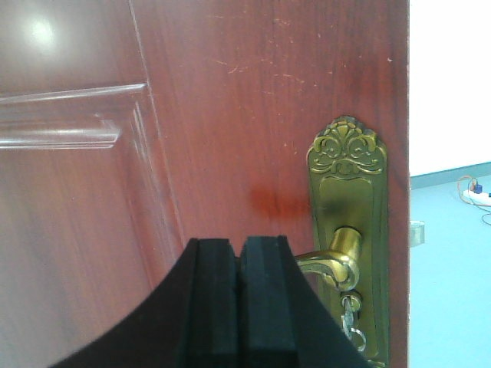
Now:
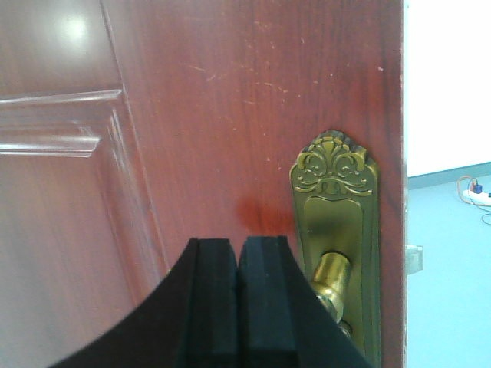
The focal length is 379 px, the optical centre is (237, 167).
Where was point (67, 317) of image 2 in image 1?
[85, 307]
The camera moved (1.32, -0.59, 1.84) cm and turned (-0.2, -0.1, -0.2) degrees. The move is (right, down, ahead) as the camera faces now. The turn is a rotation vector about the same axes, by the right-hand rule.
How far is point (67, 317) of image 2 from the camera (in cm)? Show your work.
Match in image 1: (85, 307)
Lens distortion: small
With the camera's turn undone = (85, 307) rotated by (0.2, 0.1, 0.2) degrees = (85, 305)
Disparity in x = 85 - 67 = 18 px
Pixels from centre = 85 - 237 = -152 px
Depth = (focal length * move right - pixels from centre * move ahead) / disparity = (379 * 1.32 - (-152) * 1.84) / 18 = (500.28 - (-279.68)) / 18 = 779.96 / 18 = 43.3 cm
